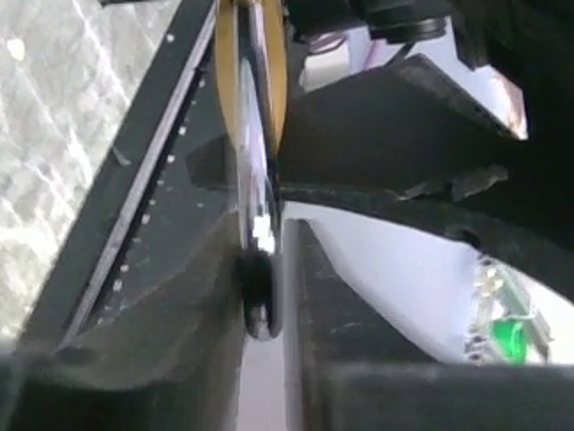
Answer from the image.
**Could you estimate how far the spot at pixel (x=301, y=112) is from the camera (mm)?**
Looks like 197 millimeters.

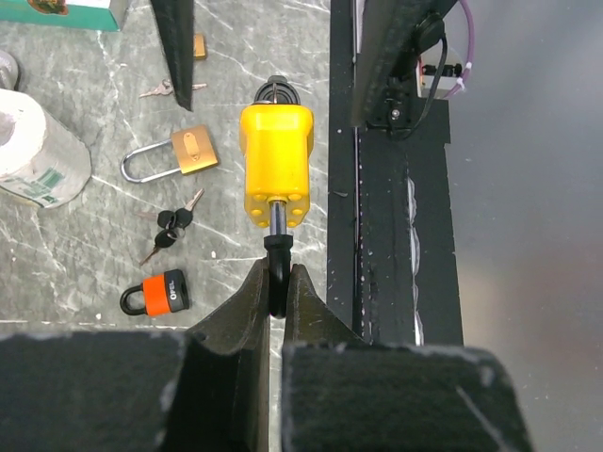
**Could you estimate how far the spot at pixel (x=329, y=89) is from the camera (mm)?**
Looks like 501 millimeters.

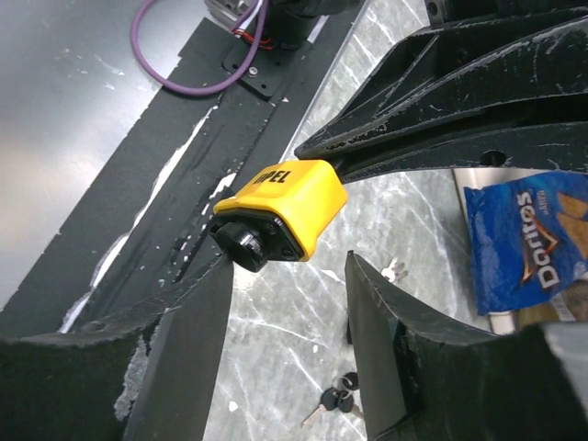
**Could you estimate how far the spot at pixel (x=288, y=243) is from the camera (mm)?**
Looks like 130 millimeters.

